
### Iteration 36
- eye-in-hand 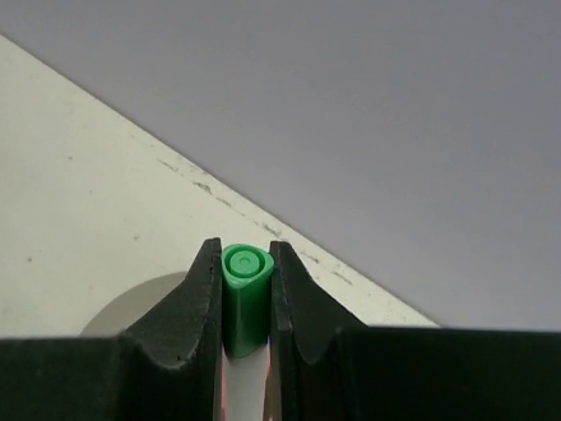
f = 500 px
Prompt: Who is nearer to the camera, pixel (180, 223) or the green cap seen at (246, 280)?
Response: The green cap seen at (246, 280).


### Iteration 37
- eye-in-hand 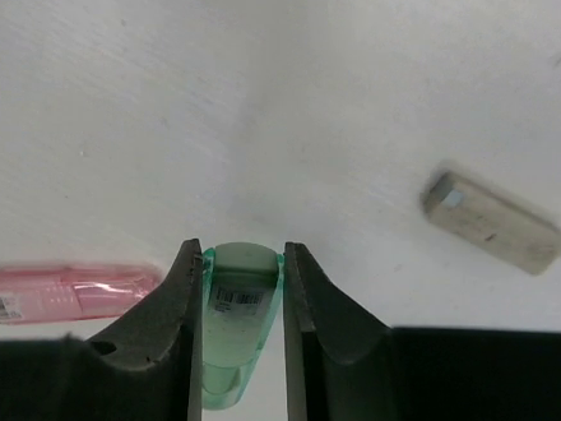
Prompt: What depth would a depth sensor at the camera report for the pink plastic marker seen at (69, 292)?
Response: 0.226 metres.


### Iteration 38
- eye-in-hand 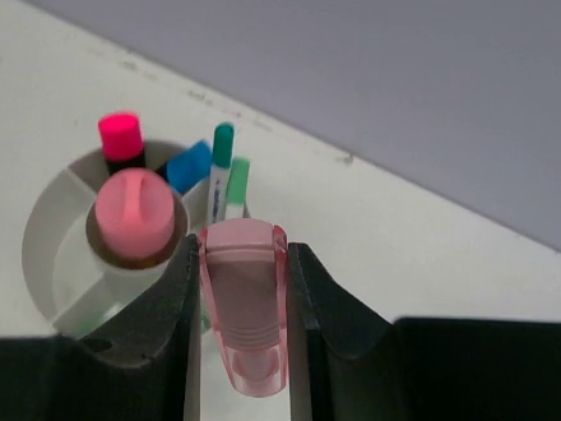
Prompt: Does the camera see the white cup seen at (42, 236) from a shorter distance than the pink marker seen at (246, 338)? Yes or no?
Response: No.

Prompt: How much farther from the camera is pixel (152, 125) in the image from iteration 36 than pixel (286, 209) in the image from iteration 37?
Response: 0.256 metres.

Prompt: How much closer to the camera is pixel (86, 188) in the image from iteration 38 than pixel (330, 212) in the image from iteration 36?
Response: 0.082 metres.


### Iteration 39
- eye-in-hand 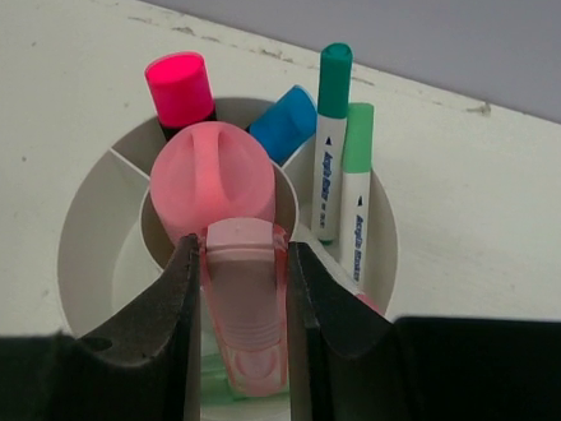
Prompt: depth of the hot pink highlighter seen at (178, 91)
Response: 0.210 metres.

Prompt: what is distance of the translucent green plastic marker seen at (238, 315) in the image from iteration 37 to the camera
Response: 0.153 metres.


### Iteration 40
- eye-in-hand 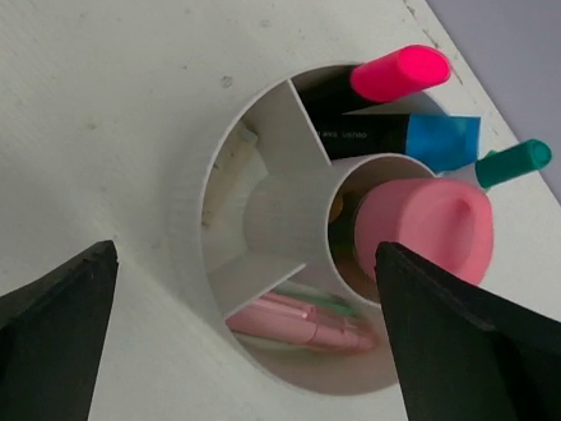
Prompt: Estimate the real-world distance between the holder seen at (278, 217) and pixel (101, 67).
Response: 0.134 metres.

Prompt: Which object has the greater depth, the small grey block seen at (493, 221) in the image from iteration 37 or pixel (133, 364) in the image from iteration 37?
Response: The small grey block seen at (493, 221) in the image from iteration 37.

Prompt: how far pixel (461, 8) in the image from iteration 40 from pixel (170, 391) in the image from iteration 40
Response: 0.308 metres.

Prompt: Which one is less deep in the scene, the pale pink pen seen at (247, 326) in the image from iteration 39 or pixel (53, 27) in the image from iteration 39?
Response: The pale pink pen seen at (247, 326) in the image from iteration 39.

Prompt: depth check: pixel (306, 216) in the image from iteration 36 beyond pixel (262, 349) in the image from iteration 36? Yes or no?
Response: Yes.

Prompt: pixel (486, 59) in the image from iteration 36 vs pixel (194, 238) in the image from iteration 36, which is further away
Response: Pixel (194, 238) in the image from iteration 36.

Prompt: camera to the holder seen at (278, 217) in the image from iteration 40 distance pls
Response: 0.226 metres.

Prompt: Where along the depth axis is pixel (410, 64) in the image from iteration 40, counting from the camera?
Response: 0.192 metres.

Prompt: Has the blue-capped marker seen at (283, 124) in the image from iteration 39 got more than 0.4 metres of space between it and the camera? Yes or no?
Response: No.

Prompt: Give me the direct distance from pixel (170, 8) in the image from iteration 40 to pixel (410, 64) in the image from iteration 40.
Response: 0.157 metres.

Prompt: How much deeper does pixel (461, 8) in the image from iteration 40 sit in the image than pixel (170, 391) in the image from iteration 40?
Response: 0.053 metres.

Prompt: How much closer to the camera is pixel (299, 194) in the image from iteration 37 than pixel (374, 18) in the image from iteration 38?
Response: 0.135 metres.

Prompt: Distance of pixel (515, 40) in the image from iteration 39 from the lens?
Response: 0.303 metres.

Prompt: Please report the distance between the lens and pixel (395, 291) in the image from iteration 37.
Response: 0.229 metres.

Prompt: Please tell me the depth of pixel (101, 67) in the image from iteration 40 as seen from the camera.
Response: 0.266 metres.

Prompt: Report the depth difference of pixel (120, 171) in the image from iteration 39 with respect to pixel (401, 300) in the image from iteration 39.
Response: -0.061 metres.

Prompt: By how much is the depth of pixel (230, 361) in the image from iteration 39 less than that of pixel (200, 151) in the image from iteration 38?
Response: 0.165 metres.

